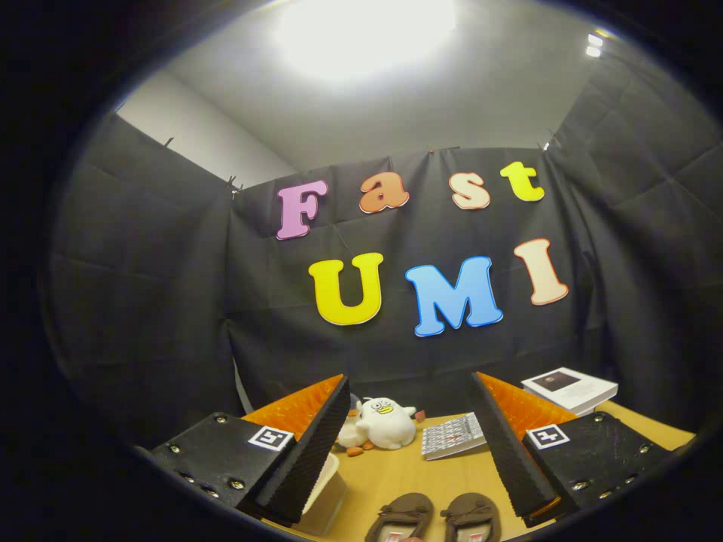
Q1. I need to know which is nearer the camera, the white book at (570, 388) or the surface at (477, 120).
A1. The white book at (570, 388)

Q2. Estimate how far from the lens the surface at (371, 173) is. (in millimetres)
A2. Roughly 1163 mm

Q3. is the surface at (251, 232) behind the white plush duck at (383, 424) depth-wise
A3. Yep

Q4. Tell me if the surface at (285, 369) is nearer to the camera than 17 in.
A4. Nope

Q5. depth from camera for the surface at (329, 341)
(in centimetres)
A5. Roughly 96.8 cm

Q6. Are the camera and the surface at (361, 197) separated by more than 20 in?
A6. Yep

